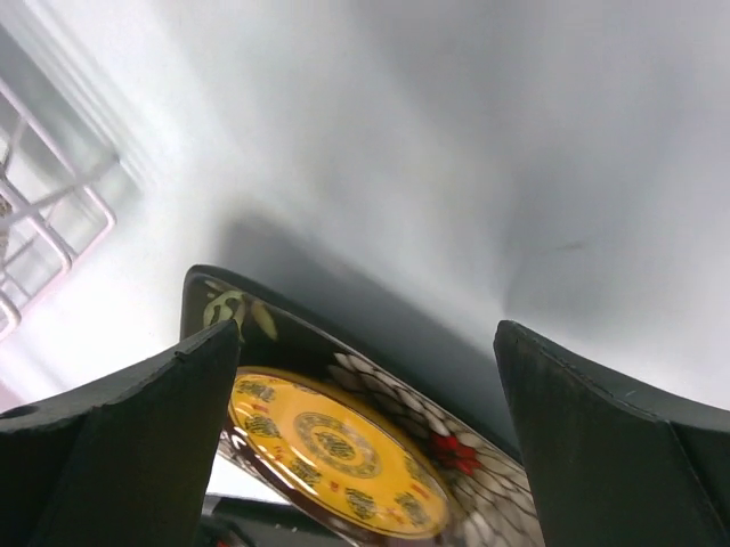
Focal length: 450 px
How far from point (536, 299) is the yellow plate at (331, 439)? roughly 14.9 cm
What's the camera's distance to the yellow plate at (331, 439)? roughly 24.2 cm
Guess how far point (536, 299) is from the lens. roughly 14.4 cm
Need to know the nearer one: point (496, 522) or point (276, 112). point (276, 112)
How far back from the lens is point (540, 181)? roughly 12.0 cm
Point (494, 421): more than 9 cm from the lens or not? yes
